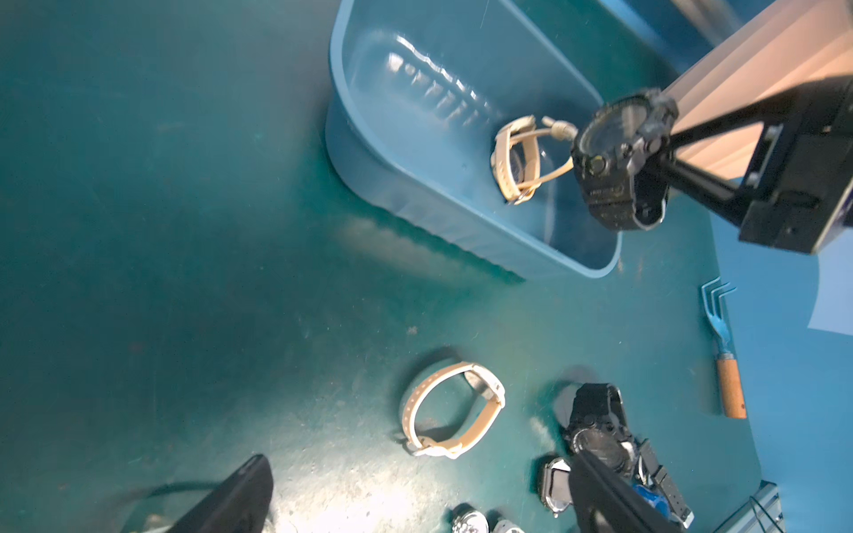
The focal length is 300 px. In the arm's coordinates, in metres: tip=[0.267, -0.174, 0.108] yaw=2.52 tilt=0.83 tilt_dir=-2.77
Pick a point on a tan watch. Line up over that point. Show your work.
Tan watch: pixel (481, 378)
Spot straight below the gripper: (338, 403)
Offset right in the image ≈ 0.091 m
Offset up in the image ≈ 0.011 m
Image right, in the arm's axes = (cos(yaw), sin(yaw)) = (cos(2.52), sin(2.52)) = (-0.813, 0.582)
Image up, in the arm's axes = (-sin(yaw), cos(yaw)) = (-0.582, -0.813)
Move = offset right · image right + offset up · image up = 0.091 · (-0.813, 0.582) + 0.011 · (-0.582, -0.813) = (-0.080, 0.044) m
New position = tip + move = (0.267, -0.174) + (-0.080, 0.044) = (0.187, -0.130) m
Distance to move = √((-0.080)² + 0.044²) = 0.091 m
Lined up to begin with (within 0.02 m)? 0.091 ≥ 0.02, so no
